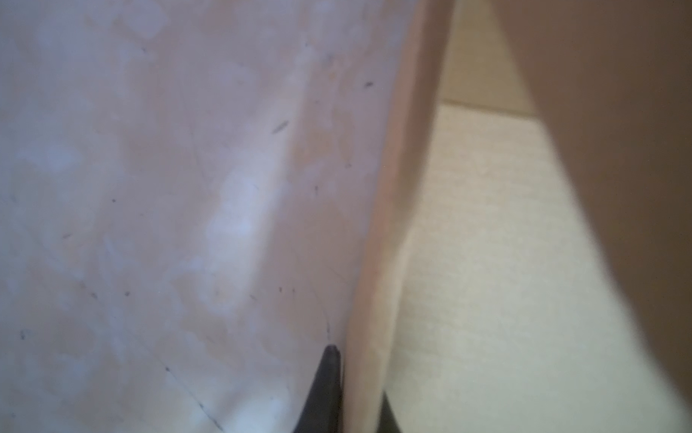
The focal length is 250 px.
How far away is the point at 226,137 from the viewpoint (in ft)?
0.305

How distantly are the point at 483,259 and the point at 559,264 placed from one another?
2.6 cm

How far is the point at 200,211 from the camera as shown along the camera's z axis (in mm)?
98

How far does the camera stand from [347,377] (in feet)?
0.277

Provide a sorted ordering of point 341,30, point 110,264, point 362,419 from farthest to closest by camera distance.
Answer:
point 110,264 → point 341,30 → point 362,419

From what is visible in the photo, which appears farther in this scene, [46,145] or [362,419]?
[46,145]

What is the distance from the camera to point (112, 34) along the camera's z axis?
92mm

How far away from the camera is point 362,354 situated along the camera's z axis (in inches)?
3.36

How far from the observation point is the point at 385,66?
8.4cm

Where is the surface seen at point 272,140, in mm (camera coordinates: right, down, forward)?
(-26, -26, 91)

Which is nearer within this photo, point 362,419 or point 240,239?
point 362,419

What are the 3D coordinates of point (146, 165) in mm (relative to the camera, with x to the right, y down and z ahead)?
(-76, -18, 97)

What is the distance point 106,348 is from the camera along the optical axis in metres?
0.111

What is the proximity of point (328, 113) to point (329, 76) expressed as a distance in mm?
11

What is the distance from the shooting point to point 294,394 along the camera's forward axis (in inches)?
4.14

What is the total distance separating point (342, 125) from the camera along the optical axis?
8.8 centimetres

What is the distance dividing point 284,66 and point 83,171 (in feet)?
0.292

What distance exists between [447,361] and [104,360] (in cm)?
14.6

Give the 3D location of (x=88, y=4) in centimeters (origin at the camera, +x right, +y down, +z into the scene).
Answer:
(-9.3, -7.1, 9.1)

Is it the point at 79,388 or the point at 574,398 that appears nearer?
the point at 574,398

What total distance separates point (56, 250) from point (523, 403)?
195 mm

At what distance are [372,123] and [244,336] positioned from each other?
92 millimetres

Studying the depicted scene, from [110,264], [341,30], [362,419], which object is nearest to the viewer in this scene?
[362,419]
